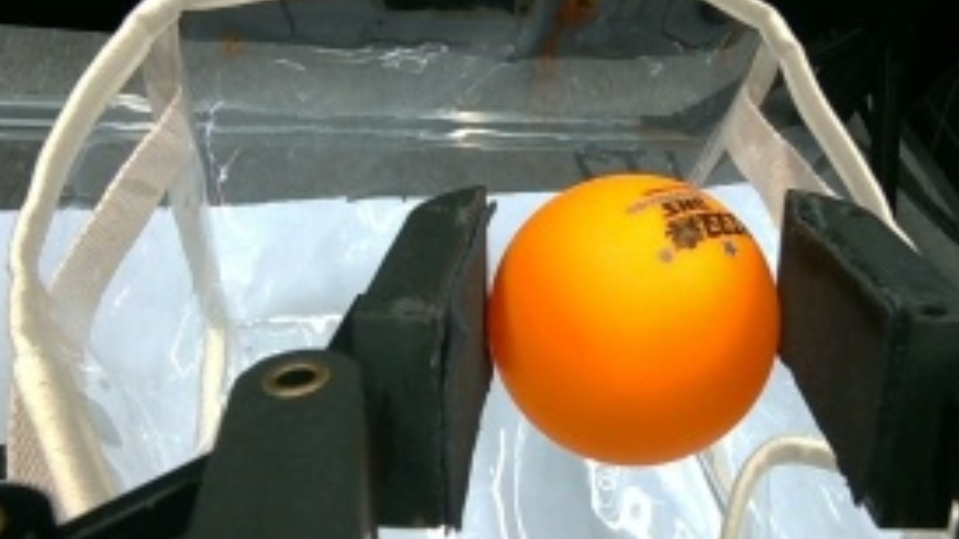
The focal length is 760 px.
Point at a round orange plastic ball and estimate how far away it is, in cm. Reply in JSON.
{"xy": [631, 320], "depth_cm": 7.7}
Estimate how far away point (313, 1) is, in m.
0.266
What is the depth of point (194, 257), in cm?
30.5
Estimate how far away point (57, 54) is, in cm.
127.4
